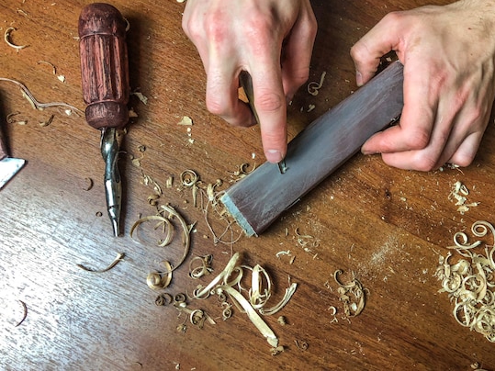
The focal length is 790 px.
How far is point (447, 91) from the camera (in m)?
0.57
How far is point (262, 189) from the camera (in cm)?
56.7
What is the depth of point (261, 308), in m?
0.58
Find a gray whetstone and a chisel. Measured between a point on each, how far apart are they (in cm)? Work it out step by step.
Gray whetstone: pixel (317, 151), depth: about 57.5 cm
Chisel: pixel (106, 89), depth: about 56.6 cm
Gap in the image plane: about 15.9 cm
Depth gap = 57.5 - 56.6 = 0.9 cm
Total distance = sqrt(gap in the image plane^2 + depth gap^2) = sqrt(15.9^2 + 0.9^2) = 15.9 cm
